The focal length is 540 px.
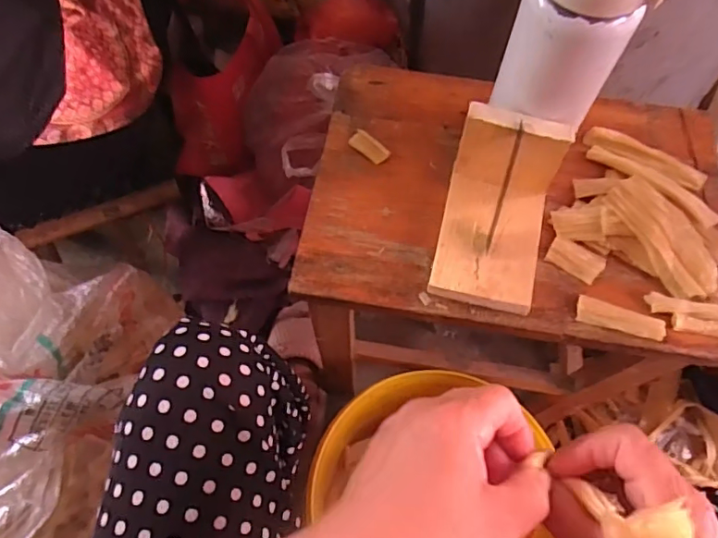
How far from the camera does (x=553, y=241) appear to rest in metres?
0.423

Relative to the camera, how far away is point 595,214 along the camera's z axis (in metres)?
0.423

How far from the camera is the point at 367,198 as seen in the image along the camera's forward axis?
1.464 feet

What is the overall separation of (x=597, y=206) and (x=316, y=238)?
225 millimetres

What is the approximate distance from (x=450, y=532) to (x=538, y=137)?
0.899 ft

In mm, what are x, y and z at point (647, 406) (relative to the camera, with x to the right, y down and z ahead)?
(378, 180, 699)

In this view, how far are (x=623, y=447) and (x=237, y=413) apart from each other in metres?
0.220

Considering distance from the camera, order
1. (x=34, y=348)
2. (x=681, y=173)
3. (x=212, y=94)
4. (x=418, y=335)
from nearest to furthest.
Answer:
1. (x=681, y=173)
2. (x=34, y=348)
3. (x=212, y=94)
4. (x=418, y=335)

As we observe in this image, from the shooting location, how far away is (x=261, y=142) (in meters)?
0.732

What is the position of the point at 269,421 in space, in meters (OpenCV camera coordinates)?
(-0.061, 0.103, 0.366)

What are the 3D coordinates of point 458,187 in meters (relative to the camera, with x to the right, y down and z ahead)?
(0.081, -0.066, 0.433)

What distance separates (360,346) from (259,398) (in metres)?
0.256

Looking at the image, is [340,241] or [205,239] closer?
[340,241]

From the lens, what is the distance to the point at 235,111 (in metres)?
0.732

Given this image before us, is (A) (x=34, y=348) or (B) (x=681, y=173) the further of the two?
(A) (x=34, y=348)

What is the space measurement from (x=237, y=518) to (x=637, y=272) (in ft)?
1.109

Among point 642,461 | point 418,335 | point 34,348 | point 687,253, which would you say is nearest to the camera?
point 642,461

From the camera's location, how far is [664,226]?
40.5 cm

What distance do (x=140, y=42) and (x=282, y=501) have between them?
49.5cm

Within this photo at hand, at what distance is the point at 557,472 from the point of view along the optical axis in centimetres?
27.6

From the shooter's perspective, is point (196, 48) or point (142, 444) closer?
point (142, 444)

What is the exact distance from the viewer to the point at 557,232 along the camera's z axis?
0.425 meters

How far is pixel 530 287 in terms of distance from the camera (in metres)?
0.395
